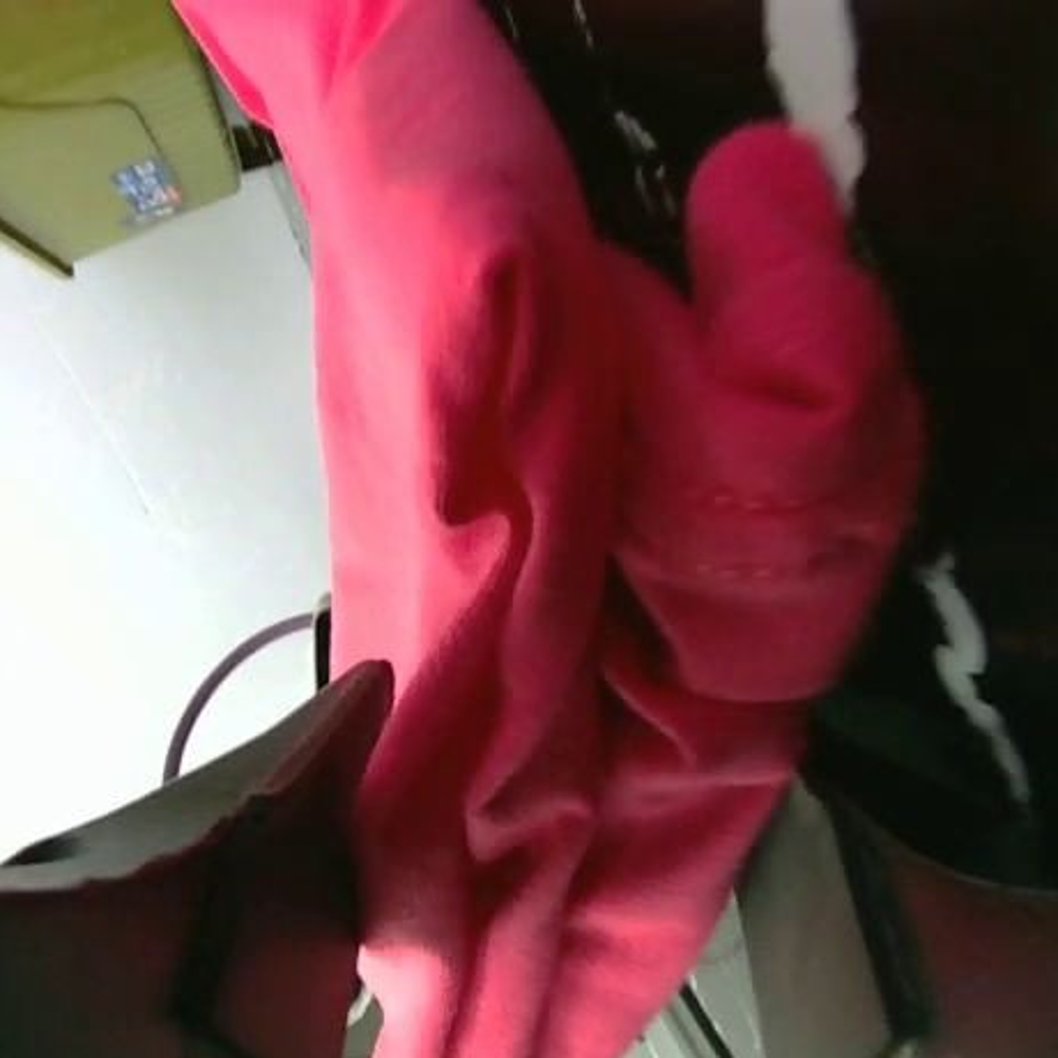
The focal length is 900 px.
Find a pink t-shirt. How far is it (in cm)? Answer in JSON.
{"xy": [550, 527], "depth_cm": 8.5}
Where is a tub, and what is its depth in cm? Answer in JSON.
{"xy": [21, 116], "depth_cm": 40.6}
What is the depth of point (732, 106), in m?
0.084
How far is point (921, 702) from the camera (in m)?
0.098
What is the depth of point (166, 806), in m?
0.087
